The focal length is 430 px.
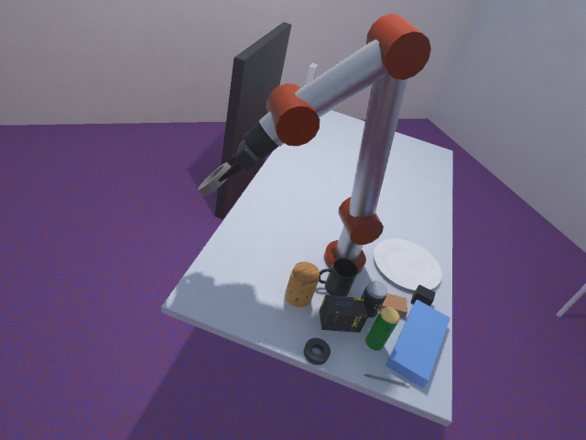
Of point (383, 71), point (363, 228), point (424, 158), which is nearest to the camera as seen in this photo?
point (383, 71)

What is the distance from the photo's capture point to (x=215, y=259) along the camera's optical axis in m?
1.32

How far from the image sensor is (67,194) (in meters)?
2.44

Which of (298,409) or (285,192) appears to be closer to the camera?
(285,192)

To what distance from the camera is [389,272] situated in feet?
4.68

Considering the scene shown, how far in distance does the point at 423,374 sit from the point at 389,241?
1.747 ft

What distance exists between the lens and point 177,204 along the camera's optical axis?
257.1 cm

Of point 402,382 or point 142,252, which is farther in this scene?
point 142,252

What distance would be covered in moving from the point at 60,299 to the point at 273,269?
1162 mm

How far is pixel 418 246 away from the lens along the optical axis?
155.5 cm

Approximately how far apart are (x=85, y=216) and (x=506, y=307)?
2434 mm

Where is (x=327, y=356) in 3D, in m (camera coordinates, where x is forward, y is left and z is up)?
(1.124, -0.090, -0.355)

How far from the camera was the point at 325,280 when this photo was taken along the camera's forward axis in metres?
1.31

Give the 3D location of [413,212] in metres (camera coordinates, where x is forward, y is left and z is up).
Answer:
(1.740, -0.487, 0.031)

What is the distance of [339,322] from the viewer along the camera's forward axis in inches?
46.72

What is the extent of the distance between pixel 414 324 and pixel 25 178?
2.32m

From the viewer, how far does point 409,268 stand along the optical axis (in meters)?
1.47
